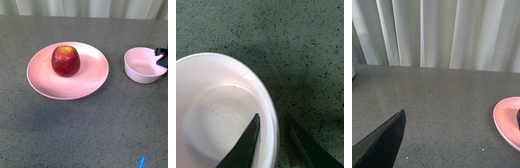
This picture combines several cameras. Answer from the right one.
End effector frame, image vertical: up or down toward the plate @ [504, 120]? -> Down.
Would the hand remain short of the plate @ [504, 120] following a 50 centimetres forward move along its axis? -> No.
So is the plate @ [504, 120] left of the fingers, or right of them? -> Right.
